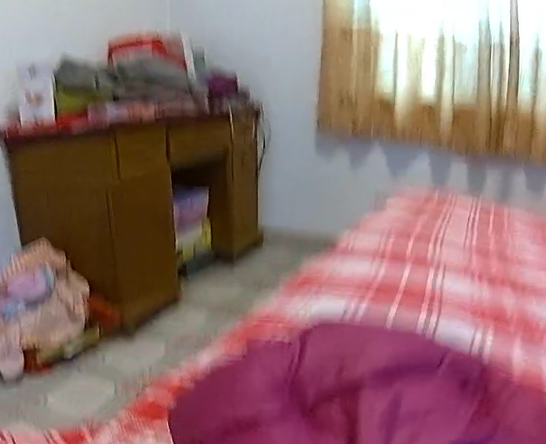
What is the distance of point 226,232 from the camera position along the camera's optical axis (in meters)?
2.33

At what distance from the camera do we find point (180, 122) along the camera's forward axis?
73.32 inches

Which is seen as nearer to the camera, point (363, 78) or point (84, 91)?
point (84, 91)

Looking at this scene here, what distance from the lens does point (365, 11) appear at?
2.13 meters

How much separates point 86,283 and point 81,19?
1.25 metres

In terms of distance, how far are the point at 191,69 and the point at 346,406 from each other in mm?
2299

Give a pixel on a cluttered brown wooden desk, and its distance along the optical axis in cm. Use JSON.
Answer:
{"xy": [137, 208], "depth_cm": 166.2}

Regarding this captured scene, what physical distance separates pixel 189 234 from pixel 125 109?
0.71m

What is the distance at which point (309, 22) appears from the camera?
7.529 ft

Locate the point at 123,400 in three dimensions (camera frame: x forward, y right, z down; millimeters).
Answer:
(1296, -444, 519)

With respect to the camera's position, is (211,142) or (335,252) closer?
(335,252)

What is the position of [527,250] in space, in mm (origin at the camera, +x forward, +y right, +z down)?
(913, 534, 29)

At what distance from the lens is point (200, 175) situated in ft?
7.47

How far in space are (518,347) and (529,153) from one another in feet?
5.85

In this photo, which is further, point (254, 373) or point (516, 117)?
point (516, 117)

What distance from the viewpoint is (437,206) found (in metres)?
1.24

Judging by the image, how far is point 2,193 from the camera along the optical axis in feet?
5.59

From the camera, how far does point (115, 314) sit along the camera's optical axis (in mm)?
1638
